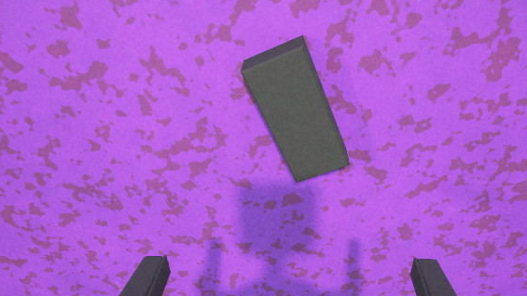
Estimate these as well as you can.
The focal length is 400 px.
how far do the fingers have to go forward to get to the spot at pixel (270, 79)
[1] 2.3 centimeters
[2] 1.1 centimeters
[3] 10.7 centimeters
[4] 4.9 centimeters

[3]

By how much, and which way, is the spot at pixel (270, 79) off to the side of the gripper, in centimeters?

1.2 centimeters left.

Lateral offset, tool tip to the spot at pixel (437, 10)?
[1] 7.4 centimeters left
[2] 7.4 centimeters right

[2]

